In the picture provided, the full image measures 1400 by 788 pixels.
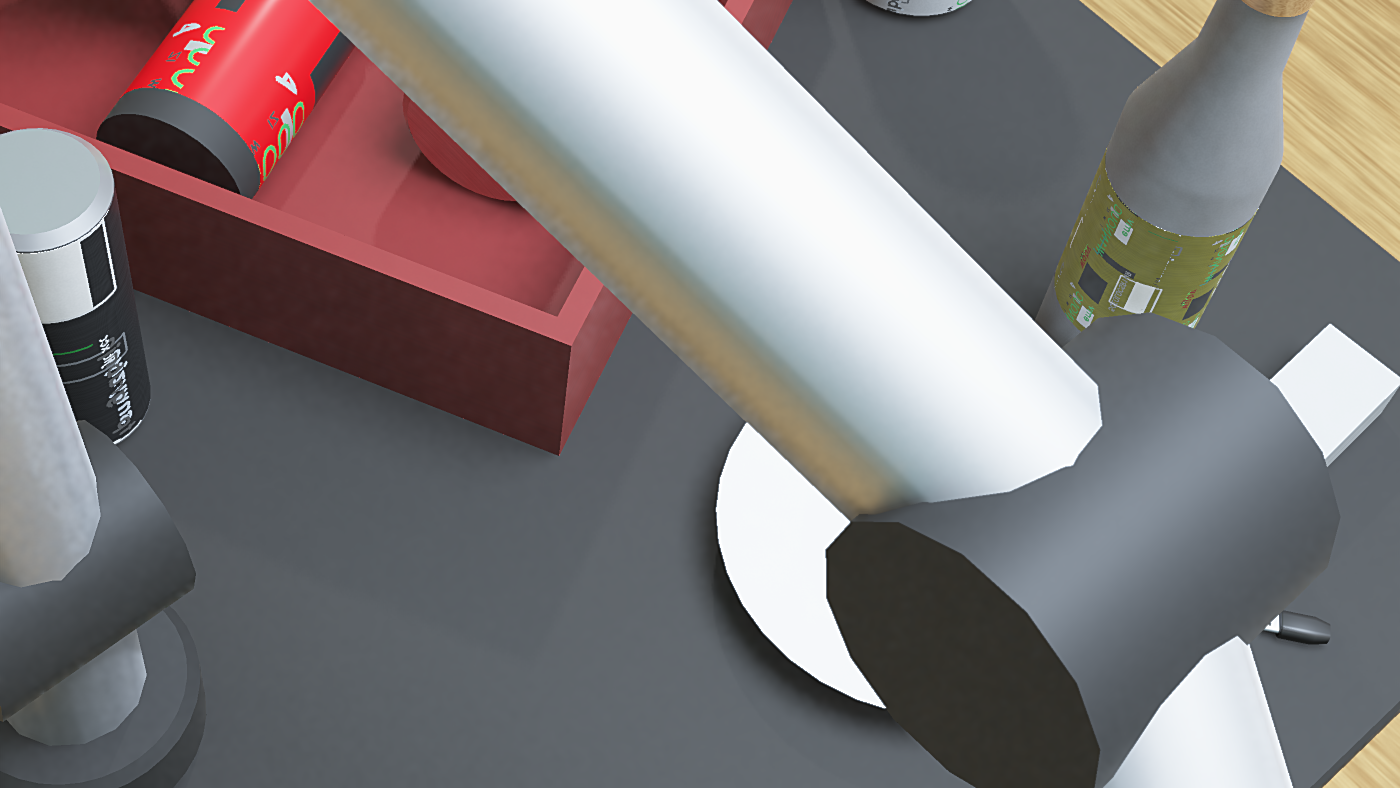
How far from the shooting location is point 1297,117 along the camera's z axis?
7.040ft

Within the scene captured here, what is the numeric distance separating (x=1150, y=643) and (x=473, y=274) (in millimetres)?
545

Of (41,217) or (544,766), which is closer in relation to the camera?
(41,217)

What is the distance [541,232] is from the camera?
88.6 cm

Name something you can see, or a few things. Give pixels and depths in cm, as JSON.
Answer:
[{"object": "can", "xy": [77, 272], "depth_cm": 71.5}]

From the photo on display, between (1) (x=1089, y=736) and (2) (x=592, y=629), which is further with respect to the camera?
(2) (x=592, y=629)

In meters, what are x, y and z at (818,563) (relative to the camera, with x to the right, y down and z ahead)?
(0.045, 0.065, 0.811)

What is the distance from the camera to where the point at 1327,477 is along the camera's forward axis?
1.260 ft

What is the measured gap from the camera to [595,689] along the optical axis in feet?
2.546

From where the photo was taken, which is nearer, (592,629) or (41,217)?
(41,217)

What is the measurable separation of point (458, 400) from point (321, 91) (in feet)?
0.497

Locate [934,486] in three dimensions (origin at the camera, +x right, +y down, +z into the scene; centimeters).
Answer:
(4.0, 1.6, 36.5)

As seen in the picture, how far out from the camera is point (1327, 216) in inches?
37.21

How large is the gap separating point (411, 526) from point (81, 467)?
20.3 centimetres

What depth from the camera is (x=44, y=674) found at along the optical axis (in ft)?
2.077

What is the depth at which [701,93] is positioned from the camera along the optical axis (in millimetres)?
350

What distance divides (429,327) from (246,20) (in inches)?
6.19

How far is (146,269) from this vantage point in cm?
83.5
